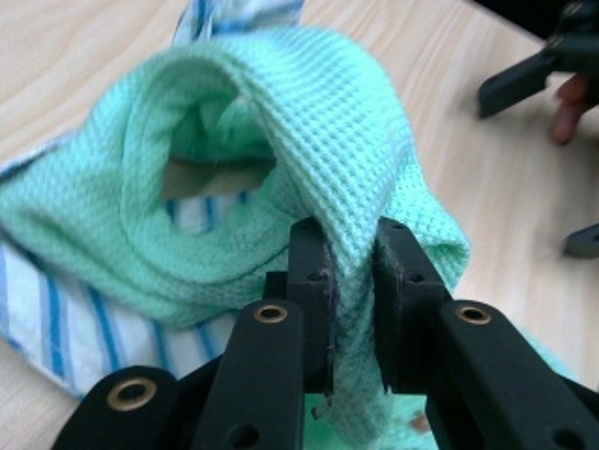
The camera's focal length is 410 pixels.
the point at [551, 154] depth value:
23.6 cm
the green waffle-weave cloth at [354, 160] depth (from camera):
8.9 cm
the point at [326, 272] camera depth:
7.8 cm
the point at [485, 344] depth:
6.2 cm
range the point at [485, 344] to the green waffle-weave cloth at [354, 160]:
4.6 cm
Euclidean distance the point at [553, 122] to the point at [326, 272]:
23.8 cm
